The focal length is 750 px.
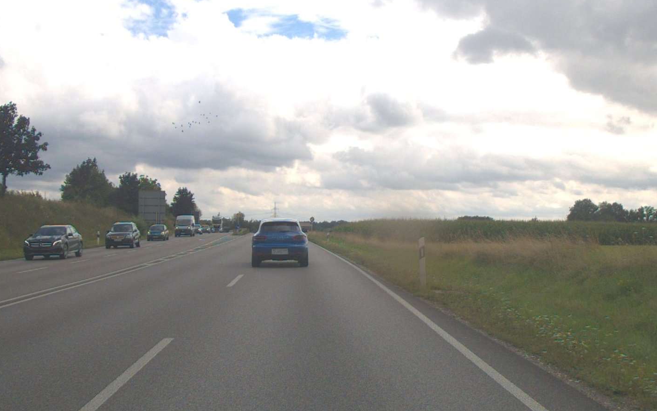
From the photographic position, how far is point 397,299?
45.3 ft

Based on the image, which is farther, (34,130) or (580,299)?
(34,130)

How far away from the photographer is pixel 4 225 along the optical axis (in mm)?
48080

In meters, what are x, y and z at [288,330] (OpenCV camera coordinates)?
(-0.54, 1.59, 10.02)

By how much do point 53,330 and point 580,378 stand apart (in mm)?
7021

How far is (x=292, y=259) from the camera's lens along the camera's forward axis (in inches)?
973

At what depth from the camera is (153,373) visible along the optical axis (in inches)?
288

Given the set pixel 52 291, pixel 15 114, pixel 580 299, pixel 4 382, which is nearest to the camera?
pixel 4 382

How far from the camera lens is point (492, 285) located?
17587mm

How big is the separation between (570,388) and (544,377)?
50 cm

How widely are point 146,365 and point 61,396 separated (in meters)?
1.39

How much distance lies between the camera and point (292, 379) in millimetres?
7091

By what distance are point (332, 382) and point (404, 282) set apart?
10.8 meters

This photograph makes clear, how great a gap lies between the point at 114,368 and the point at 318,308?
17.8ft

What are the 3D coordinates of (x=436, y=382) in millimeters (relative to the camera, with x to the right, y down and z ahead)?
(997, 1551, 6898)

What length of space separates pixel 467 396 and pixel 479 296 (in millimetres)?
8391

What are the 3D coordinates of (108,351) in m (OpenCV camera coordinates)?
(-2.55, 1.60, 8.64)

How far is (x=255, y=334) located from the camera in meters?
9.72

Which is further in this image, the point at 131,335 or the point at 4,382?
the point at 131,335

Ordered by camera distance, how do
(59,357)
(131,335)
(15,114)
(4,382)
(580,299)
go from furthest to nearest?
(15,114) > (580,299) > (131,335) > (59,357) > (4,382)

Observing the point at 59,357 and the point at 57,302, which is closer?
the point at 59,357

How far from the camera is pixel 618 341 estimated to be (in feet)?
30.1

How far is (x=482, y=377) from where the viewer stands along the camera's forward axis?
23.1 feet
